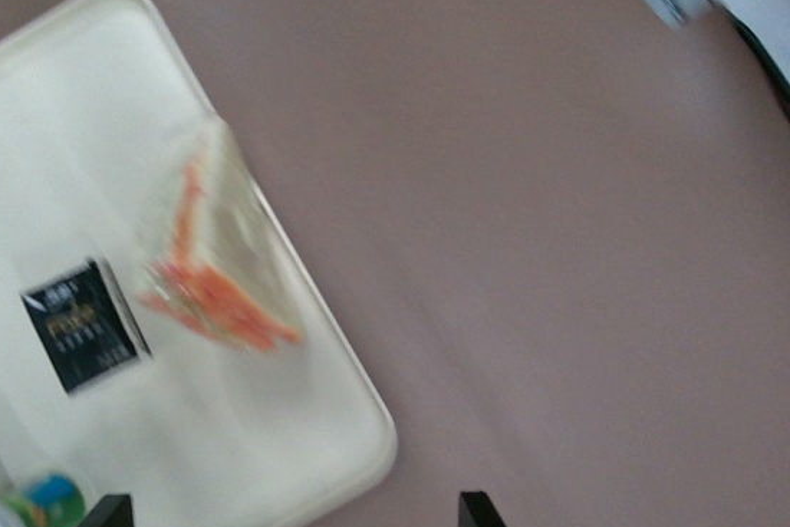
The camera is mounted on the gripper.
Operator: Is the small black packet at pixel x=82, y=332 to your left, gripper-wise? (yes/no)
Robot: yes
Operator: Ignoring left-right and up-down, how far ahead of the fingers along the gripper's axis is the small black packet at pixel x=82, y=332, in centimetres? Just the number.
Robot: 19.4
